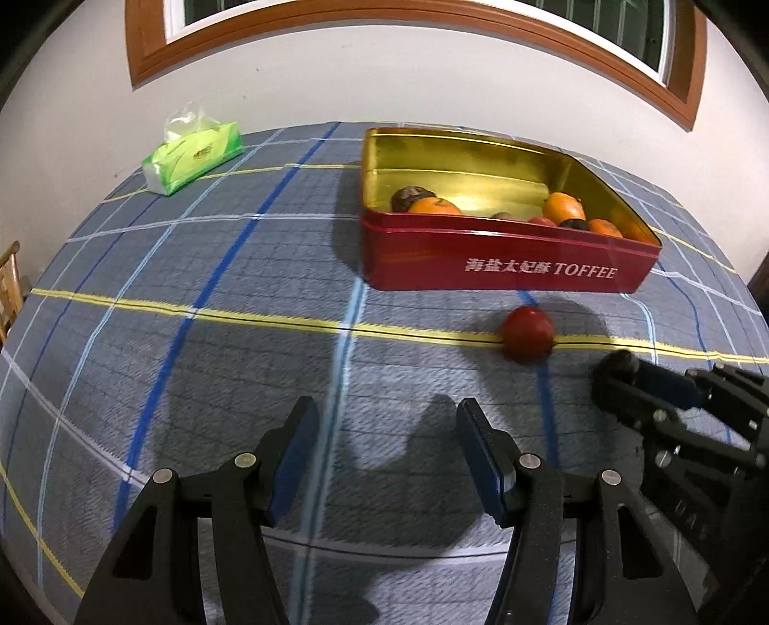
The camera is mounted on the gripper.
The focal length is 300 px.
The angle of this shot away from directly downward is 40°.
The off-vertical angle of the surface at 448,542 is 90°.
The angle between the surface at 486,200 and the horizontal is 1°.
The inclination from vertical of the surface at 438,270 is 2°.
